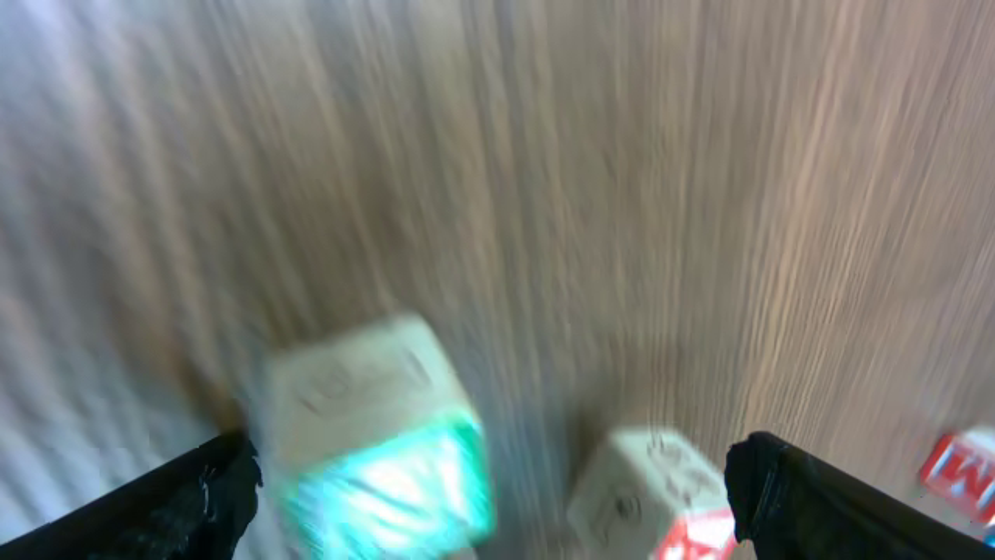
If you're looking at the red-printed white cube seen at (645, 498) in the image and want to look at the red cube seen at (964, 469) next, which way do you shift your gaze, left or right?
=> right
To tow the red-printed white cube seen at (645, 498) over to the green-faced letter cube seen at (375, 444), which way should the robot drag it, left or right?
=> left
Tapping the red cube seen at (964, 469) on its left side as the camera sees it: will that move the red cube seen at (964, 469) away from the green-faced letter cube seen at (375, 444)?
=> yes
